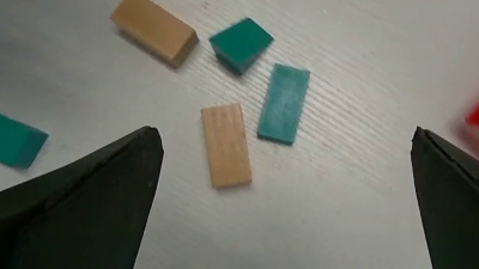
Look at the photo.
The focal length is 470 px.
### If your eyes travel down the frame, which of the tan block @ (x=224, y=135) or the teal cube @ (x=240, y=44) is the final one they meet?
The tan block.

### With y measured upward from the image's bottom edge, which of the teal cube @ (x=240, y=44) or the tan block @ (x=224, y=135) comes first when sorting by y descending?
The teal cube.

